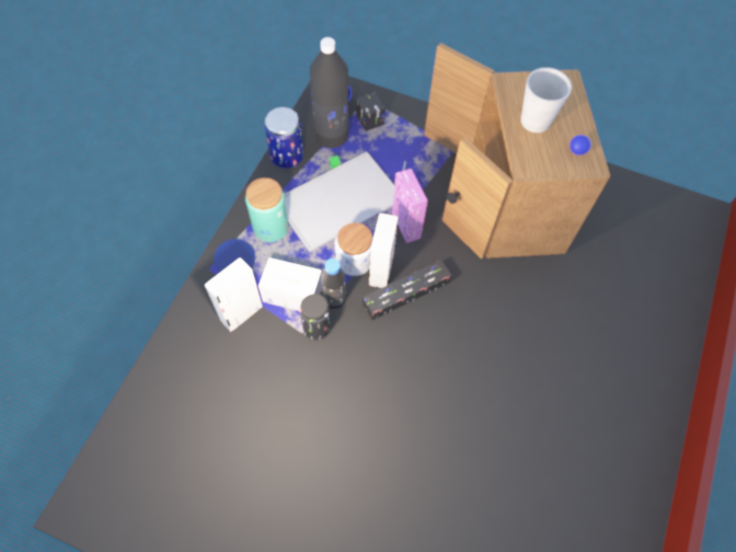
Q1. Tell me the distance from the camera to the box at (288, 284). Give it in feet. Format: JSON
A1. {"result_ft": 4.7}

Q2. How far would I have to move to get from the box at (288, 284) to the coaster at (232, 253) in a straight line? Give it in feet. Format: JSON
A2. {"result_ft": 0.7}

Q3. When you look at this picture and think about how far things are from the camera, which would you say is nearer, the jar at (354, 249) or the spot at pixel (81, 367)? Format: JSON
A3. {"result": "jar at (354, 249)"}

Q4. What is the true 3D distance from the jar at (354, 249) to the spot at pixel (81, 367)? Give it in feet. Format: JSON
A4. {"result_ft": 4.5}

